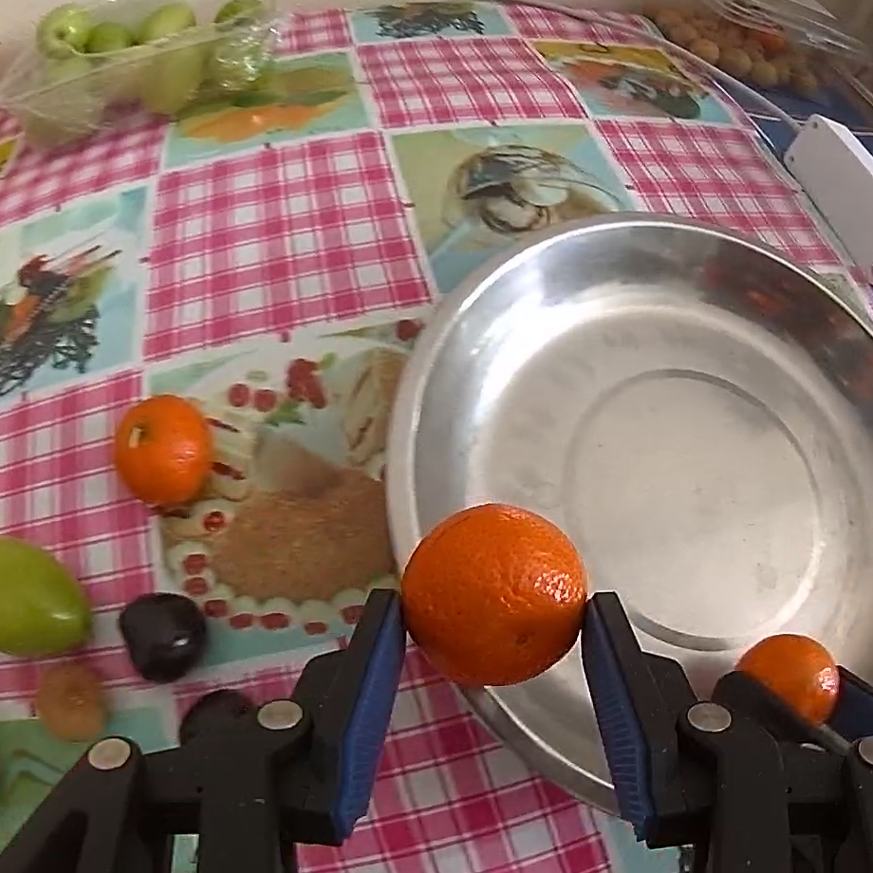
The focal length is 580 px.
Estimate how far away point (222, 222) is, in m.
0.237
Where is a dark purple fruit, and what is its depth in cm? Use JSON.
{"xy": [164, 636], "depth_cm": 14.7}
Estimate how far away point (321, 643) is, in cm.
17.2
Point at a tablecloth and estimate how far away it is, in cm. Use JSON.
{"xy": [278, 202], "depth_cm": 24.6}
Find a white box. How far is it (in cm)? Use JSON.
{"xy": [862, 197], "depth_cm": 27.2}
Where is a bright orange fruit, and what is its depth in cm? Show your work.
Position in the image: (493, 593)
Opposite edges: (421, 649), (571, 540)
Apparent size = √((571 − 421)² + (649 − 540)²) = 185 px
Real size ≈ 3.8 cm
Distance = focal length × real size ÷ apparent size = 580 × 3.8 ÷ 185 = 11.9 cm
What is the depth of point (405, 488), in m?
0.163
